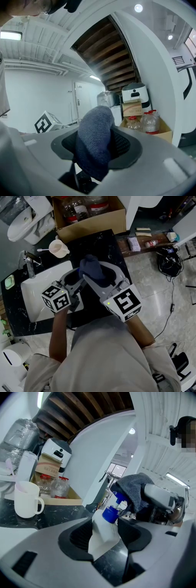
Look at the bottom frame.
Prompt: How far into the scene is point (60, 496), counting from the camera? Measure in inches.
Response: 30.0 in from the camera.

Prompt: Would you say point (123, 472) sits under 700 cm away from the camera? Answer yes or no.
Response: Yes

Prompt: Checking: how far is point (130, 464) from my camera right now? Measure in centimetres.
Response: About 128.3 cm from the camera.

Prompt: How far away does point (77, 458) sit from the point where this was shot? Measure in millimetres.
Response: Estimated at 995 mm.

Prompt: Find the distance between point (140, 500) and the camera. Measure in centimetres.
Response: About 8.2 cm.

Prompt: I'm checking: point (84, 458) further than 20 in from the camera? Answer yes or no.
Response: Yes

